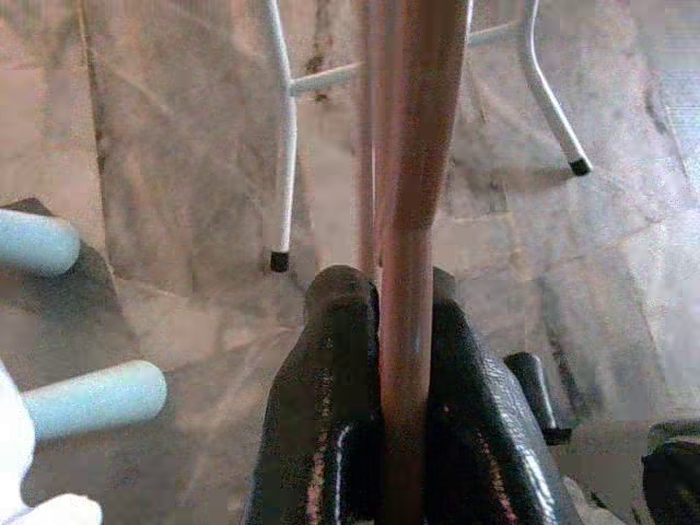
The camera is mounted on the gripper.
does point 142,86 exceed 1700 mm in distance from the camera no
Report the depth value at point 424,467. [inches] 2.4 in
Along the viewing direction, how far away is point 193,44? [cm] 71.1 cm
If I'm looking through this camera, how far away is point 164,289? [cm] 65.2 cm
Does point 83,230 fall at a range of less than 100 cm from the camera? yes
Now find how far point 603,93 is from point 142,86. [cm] 75.8 cm
